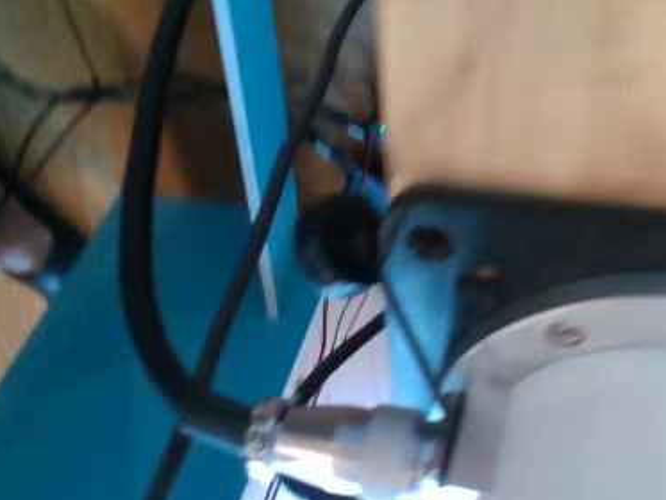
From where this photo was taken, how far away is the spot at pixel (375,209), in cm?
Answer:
Its depth is about 28.2 cm.
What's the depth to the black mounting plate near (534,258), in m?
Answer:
The depth is 0.258 m.
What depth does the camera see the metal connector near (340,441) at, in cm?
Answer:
It's about 26.6 cm away.
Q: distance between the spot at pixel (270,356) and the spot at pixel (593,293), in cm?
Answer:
115.9 cm or so.
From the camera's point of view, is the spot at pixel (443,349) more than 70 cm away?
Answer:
No.
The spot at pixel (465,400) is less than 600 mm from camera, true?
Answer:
Yes.
